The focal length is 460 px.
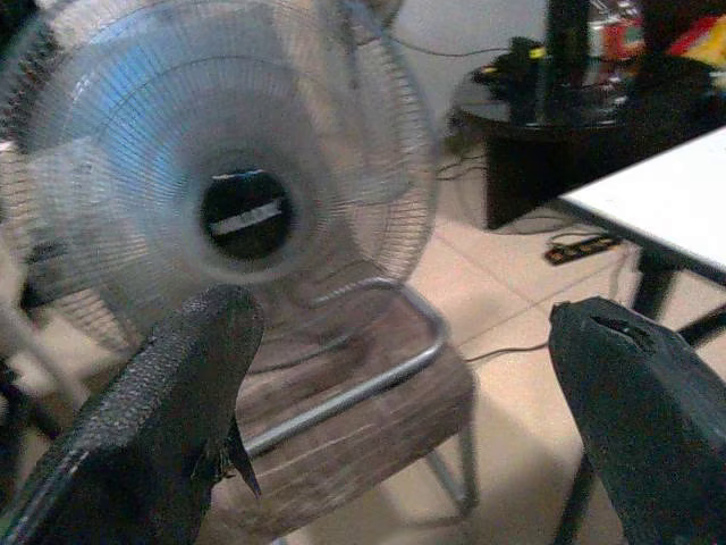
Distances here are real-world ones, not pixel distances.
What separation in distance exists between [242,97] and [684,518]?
416 mm

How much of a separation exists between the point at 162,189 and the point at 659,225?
0.410 m

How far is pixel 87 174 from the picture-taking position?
0.388 metres

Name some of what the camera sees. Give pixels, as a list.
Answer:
- fan (244,169)
- table (669,187)

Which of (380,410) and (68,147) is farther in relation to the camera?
(380,410)

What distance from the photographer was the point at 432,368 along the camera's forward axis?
601 mm

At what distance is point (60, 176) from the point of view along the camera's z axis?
386 millimetres

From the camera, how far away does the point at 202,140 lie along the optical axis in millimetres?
398

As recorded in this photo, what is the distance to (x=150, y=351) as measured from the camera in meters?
0.073

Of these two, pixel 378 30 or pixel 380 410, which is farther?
pixel 380 410

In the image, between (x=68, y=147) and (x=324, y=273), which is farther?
(x=324, y=273)

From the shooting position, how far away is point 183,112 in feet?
1.283

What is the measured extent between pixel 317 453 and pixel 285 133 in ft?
1.170

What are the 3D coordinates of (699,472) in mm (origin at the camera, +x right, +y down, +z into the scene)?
(43, 26, 60)

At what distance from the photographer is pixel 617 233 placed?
378 mm

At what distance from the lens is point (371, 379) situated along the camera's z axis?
0.583 meters

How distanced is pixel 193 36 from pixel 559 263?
117.6 centimetres

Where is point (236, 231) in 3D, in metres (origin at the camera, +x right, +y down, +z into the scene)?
(-0.120, -0.038, 0.417)
